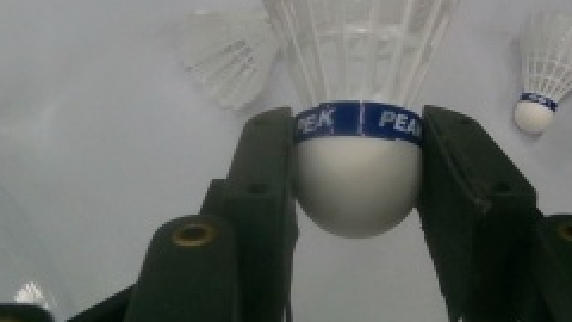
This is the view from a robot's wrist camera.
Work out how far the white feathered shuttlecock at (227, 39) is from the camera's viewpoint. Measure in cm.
In camera coordinates, the white feathered shuttlecock at (227, 39) has a depth of 34.1cm.
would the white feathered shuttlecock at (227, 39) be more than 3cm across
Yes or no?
yes
